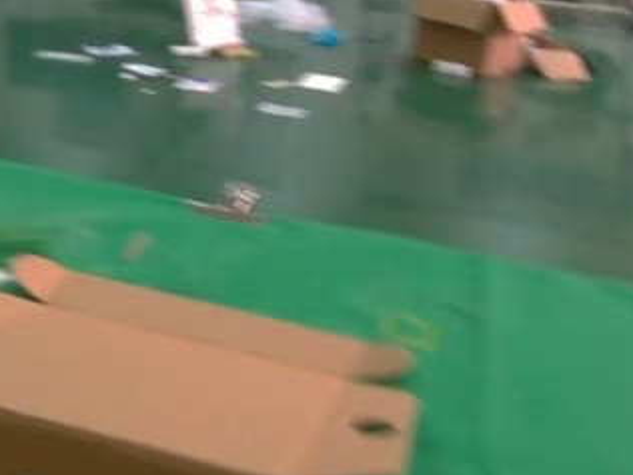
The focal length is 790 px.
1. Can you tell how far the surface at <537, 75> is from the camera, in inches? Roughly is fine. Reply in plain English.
Looking through the camera, the surface at <537, 75> is about 165 in away.
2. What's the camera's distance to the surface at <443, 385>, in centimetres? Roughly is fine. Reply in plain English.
The surface at <443, 385> is at a depth of 55 cm.
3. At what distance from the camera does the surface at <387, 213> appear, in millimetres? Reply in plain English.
Along the camera's viewing axis, the surface at <387, 213> is 2657 mm out.
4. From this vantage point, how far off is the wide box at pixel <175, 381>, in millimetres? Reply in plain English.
The wide box at pixel <175, 381> is at a depth of 475 mm.
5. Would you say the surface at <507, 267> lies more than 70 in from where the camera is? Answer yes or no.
No.
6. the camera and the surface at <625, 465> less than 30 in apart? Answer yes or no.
Yes.
